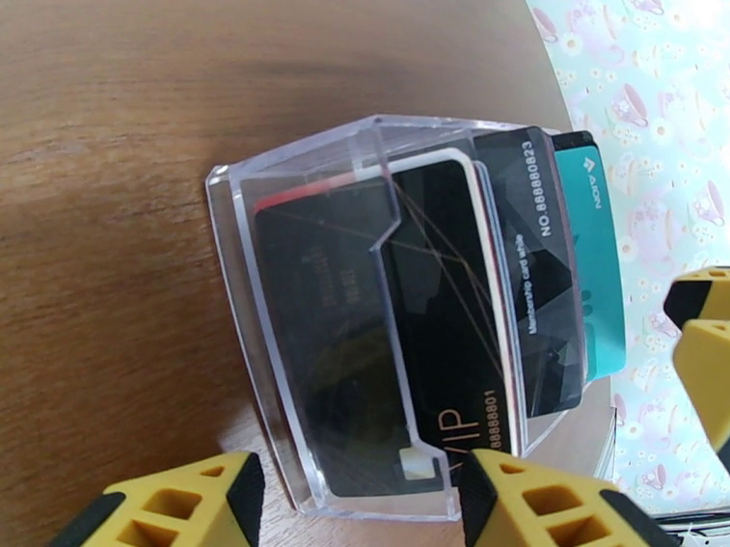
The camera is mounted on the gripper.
**How much further along its pointing direction must the tool tip go to reach the level of the teal credit card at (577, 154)?**
About 67 mm

**How should I move — left/right, up/down — so the gripper aims at the teal credit card?**
Right 70 mm, then up 61 mm

